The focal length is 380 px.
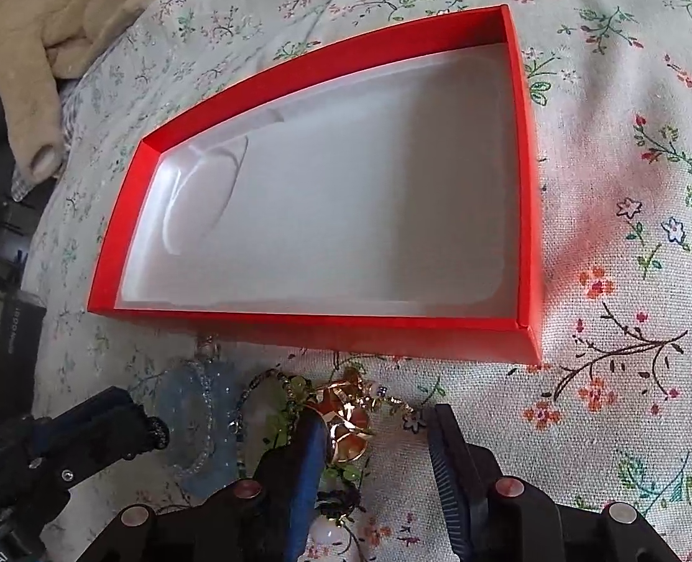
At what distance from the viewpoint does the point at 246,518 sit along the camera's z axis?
0.066 meters

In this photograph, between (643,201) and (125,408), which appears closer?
(643,201)

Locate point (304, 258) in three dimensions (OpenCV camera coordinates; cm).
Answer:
(-1.3, -0.7, 11.5)

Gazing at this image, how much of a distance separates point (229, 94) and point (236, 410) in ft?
0.439

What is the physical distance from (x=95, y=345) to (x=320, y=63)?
250 millimetres

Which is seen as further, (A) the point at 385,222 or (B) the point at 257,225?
(B) the point at 257,225

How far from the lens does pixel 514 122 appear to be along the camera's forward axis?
0.083 meters

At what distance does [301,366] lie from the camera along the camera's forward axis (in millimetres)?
143

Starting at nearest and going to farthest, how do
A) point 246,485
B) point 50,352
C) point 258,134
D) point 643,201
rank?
point 246,485, point 643,201, point 258,134, point 50,352

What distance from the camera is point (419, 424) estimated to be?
11.9cm

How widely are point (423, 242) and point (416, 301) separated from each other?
0.015 metres

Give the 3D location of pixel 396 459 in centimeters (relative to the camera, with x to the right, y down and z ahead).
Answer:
(1.6, 6.0, 11.8)

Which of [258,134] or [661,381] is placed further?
[258,134]

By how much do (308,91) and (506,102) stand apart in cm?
7.3

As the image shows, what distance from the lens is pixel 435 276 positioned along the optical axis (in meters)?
0.088

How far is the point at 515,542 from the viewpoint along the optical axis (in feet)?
0.181

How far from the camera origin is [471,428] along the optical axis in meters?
0.110

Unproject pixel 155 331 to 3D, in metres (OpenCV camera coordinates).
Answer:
(-0.114, 0.027, 0.208)

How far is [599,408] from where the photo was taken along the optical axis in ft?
0.303

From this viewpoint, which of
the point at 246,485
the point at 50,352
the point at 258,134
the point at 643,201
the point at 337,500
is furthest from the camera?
the point at 50,352

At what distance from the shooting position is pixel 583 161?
11.5 centimetres

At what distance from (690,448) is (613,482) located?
0.028 metres

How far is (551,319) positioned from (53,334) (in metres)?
0.401
